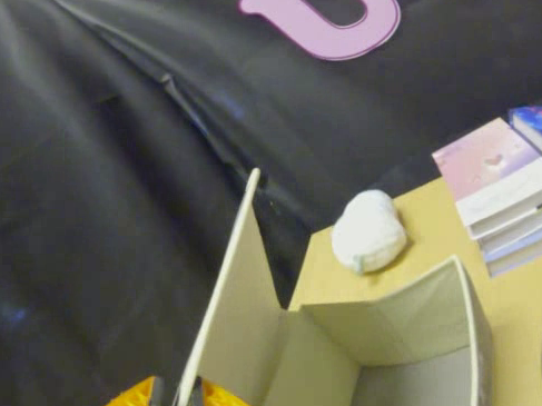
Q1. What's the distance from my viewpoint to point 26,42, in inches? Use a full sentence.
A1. Point 26,42 has a depth from the camera of 24.7 in.

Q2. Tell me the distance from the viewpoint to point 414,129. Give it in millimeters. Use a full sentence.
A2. From the lens, point 414,129 is about 814 mm away.

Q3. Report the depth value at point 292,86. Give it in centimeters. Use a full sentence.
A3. Point 292,86 sits 84.3 cm from the camera.

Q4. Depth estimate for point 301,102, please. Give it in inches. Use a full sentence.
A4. In this image, the depth of point 301,102 is roughly 33.9 in.

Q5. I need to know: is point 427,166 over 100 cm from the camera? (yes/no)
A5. No.

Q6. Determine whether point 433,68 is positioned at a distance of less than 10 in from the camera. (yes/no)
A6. No.

